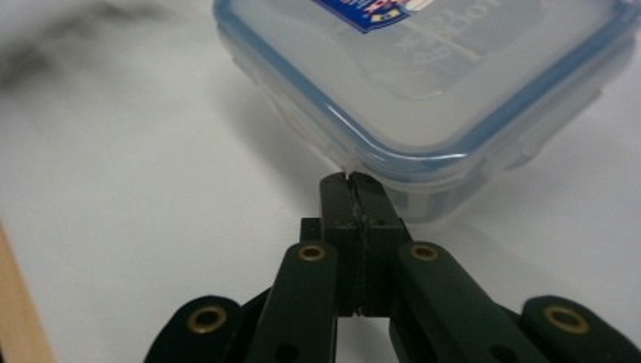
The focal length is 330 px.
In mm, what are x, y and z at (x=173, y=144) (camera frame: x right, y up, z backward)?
(-75, 19, -168)

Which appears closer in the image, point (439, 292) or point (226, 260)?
point (439, 292)

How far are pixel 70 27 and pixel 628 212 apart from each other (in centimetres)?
35.5

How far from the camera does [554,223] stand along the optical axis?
0.359 ft

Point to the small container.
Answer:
[445,83]

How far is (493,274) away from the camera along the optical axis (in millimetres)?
106

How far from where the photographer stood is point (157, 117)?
0.596ft

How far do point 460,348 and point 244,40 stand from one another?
11.3 centimetres

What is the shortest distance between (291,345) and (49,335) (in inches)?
5.45

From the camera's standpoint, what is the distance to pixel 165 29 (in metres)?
0.23

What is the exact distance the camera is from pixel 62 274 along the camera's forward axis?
0.14 metres

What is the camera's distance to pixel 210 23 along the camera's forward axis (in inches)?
8.54

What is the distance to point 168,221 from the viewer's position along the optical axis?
14.5 cm

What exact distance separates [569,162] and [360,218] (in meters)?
0.09

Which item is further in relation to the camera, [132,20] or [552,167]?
[132,20]

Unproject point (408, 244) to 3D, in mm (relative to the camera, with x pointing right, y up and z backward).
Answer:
(19, -14, -72)

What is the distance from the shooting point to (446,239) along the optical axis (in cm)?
10.8

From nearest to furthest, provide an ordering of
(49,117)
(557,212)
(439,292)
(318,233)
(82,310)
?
(439,292) → (318,233) → (557,212) → (82,310) → (49,117)
